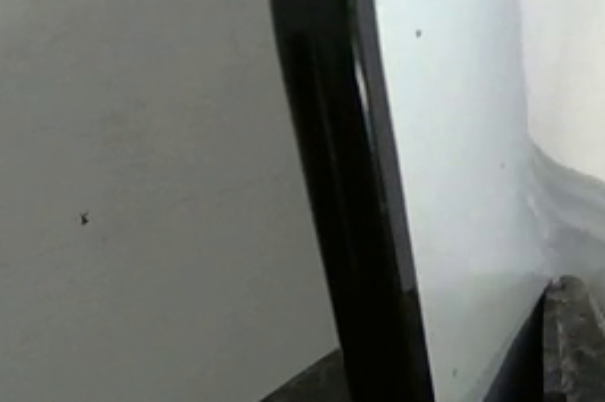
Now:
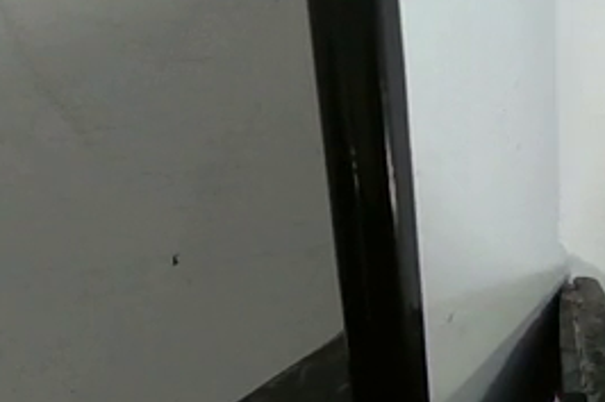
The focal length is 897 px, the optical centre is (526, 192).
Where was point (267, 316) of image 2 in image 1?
[197, 266]
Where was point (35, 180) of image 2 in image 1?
out of view
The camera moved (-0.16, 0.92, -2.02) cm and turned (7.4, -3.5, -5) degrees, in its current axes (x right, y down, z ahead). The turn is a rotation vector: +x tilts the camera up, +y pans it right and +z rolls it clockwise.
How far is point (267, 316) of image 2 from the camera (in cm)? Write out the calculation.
Same point in image 1: (197, 266)
Lens distortion: small
Corrected for the turn = (197, 266) rotated by (-7.4, 3.5, 5) degrees = (243, 355)
Shift in y = 355 - 316 = 39 px
Pixels from centre = 355 - 192 = 163 px
Depth = (focal length · move down - pixels from centre · move ahead) / shift = (897 · 0.92 - 163 · (-2.02)) / 39 = (825.24 - (-329.26)) / 39 = 1154.5 / 39 = 29.6 cm
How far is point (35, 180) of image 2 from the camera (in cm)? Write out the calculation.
Same point in image 1: out of view, so can't triangulate
Estimated depth ≈ 23.0 cm
